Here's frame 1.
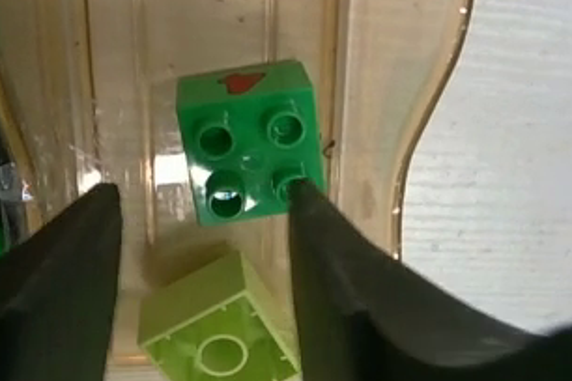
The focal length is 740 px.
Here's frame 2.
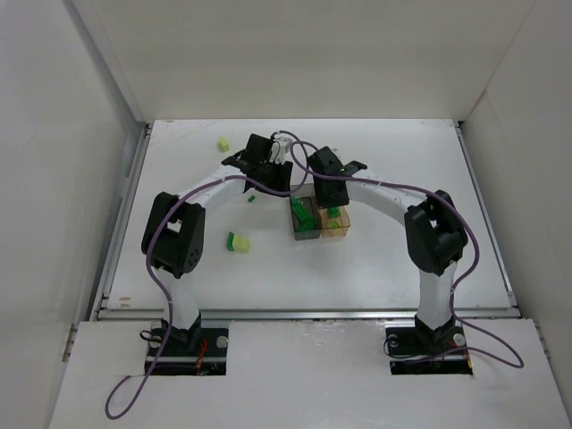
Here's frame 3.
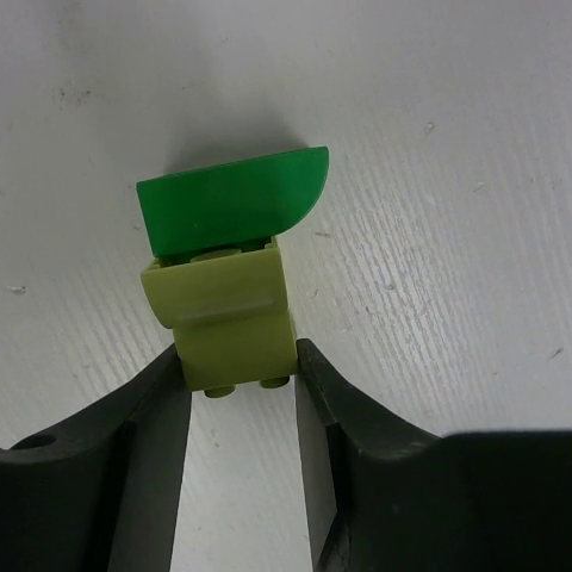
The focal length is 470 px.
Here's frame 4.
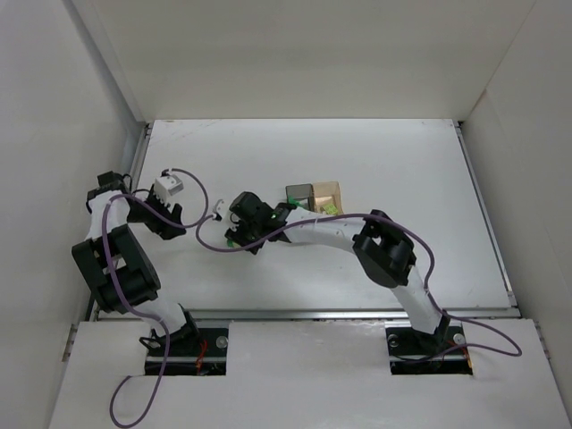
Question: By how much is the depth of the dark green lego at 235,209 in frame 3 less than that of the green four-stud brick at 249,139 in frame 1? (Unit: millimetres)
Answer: 50 millimetres

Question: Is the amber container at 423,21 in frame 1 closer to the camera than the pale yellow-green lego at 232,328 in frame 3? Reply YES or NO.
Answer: NO

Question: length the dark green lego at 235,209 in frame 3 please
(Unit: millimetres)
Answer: about 46 millimetres

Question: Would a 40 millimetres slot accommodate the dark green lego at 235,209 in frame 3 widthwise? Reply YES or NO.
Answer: YES

